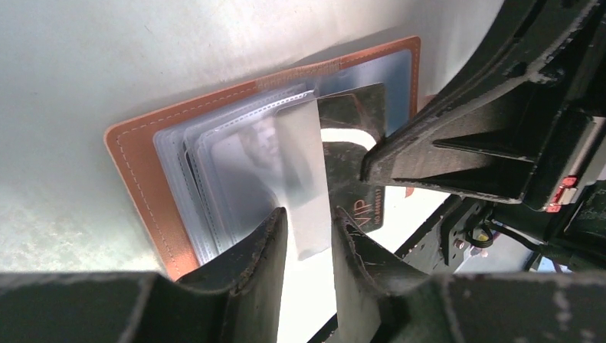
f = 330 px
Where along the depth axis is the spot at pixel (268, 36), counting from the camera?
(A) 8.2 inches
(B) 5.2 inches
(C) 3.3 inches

B

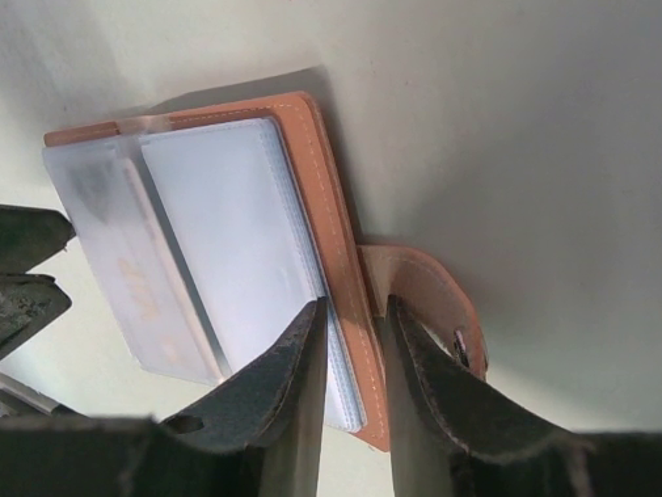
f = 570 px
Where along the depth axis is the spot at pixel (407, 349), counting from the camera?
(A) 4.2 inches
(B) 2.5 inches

A

